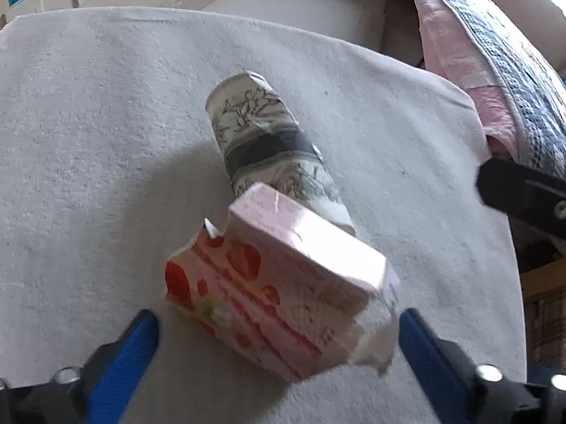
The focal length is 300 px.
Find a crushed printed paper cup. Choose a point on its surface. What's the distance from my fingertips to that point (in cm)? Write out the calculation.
Where the fingertips would meet: pixel (278, 306), depth ~ 13.1 cm
Crushed printed paper cup: pixel (263, 145), depth ~ 12.7 cm
Ahead = object depth - fingertip depth = 12.7 - 13.1 = -0.4 cm
Right of the fingertips ~ -0.7 cm
Down from the fingertips ~ -7.1 cm
Distance = sqrt(ahead**2 + right**2 + down**2) = sqrt((-0.4)**2 + (-0.7)**2 + (-7.1)**2) = 7.1 cm
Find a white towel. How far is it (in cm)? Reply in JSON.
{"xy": [70, 162], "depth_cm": 13.9}
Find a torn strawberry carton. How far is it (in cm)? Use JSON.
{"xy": [304, 299], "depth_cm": 10.9}
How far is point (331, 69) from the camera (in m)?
0.23
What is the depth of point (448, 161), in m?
0.23
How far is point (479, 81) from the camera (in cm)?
31.7
